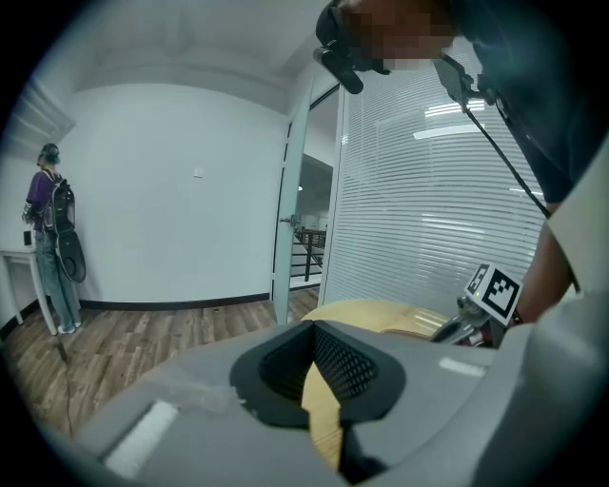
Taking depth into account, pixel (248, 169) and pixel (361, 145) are 129 centimetres apart.
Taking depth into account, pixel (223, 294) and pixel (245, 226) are 86 centimetres apart.
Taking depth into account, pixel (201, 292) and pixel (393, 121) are 228 centimetres apart.
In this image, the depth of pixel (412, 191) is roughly 59 centimetres.
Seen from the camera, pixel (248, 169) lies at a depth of 154 centimetres.
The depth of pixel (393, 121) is 62 centimetres.
